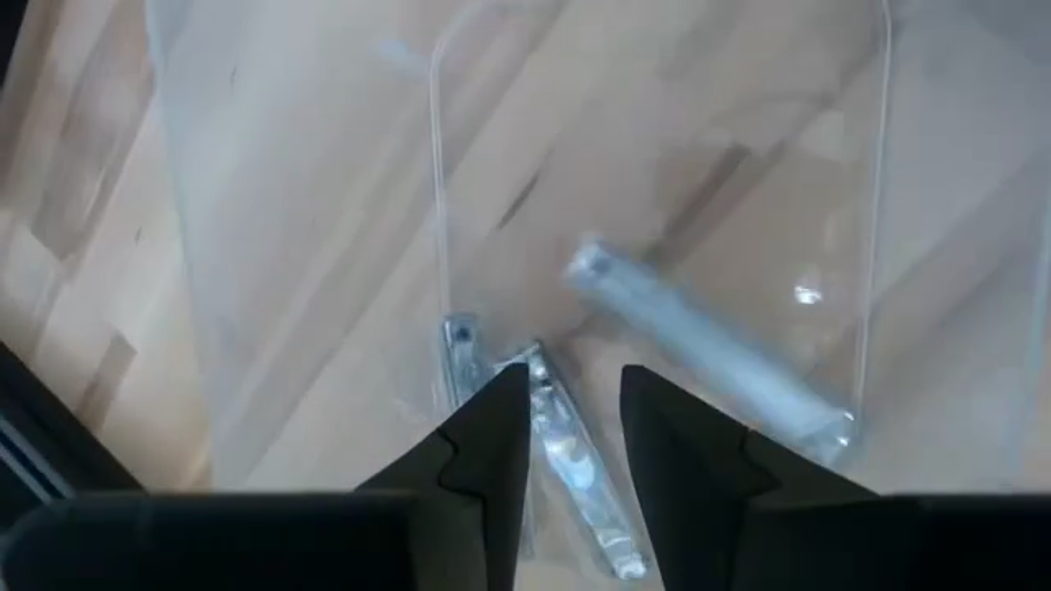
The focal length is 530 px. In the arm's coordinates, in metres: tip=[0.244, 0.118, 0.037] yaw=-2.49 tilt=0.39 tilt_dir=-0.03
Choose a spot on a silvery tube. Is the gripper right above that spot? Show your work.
Silvery tube: pixel (706, 355)
Spot straight below the gripper: (614, 349)
Error right in the picture ≈ 0.026 m
Error up in the picture ≈ 0.001 m
Picture right, in the arm's axes = (cos(yaw), sin(yaw)) = (cos(-2.49), sin(-2.49)) = (-0.795, -0.606)
Picture up, in the arm's axes = (-sin(yaw), cos(yaw)) = (0.606, -0.795)
Move = error right · picture right + error up · picture up = 0.026 · (-0.795, -0.606) + 0.001 · (0.606, -0.795) = (-0.020, -0.017) m
Target = tip + move = (0.244, 0.118) + (-0.020, -0.017) = (0.224, 0.101) m
Length of the move = √((-0.020)² + (-0.017)²) = 0.026 m
Lined up (within 0.02 m)? 0.026 ≥ 0.02, so no
